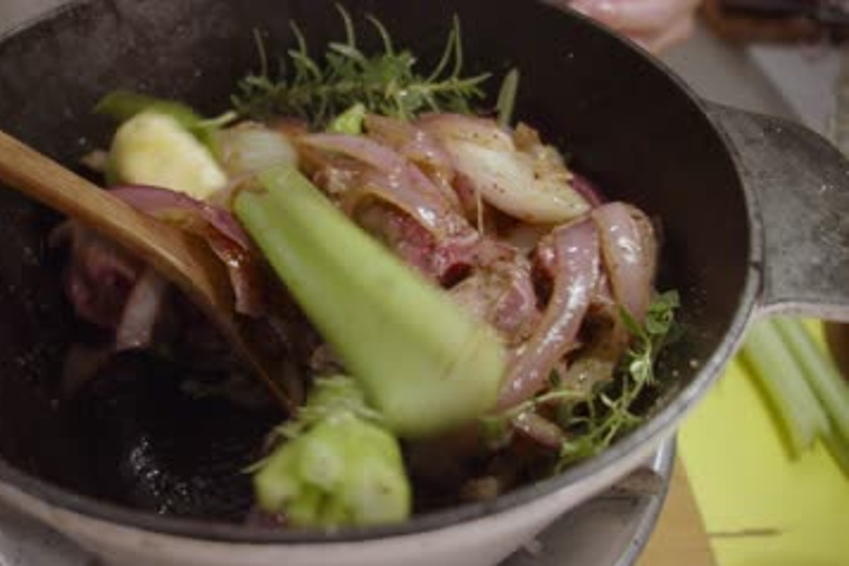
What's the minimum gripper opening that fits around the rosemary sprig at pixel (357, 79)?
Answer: ~1.3 in
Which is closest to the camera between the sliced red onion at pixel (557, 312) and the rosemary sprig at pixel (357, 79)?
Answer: the sliced red onion
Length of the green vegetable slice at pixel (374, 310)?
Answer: ~3.6 in
